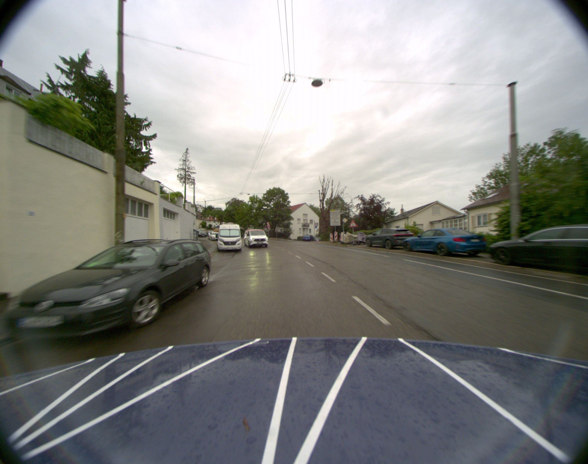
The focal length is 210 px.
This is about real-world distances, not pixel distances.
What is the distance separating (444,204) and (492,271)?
32.6 metres

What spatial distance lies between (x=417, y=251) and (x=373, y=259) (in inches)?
110

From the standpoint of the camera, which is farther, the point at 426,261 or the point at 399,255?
the point at 399,255

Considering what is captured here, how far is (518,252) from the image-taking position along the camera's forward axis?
696 cm

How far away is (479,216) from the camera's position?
24.1 metres

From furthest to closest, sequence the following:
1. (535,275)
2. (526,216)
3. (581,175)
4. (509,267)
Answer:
1. (526,216)
2. (581,175)
3. (509,267)
4. (535,275)

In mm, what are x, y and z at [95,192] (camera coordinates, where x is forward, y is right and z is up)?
(7289, -7054, 1464)

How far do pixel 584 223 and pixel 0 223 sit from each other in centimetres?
1768

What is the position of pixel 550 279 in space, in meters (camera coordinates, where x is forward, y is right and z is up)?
(6.14, 7.59, -1.33)

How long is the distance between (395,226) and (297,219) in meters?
25.2

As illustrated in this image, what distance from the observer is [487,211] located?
23.0 metres

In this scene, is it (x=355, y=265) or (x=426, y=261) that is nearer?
(x=355, y=265)

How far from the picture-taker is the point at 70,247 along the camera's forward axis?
626 cm

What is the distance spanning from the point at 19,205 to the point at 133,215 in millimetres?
4929

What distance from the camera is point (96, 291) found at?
3.23 metres

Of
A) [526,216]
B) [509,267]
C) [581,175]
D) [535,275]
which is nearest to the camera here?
[535,275]

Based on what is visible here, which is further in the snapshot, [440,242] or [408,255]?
[408,255]

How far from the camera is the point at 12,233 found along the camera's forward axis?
4887 mm

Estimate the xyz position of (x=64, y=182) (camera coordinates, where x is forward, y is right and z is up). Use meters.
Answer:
(6.19, -6.90, 1.54)

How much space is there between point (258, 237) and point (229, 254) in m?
4.72

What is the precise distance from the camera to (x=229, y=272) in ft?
30.3

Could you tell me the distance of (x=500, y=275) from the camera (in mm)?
7031

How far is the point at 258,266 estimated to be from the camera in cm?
1067
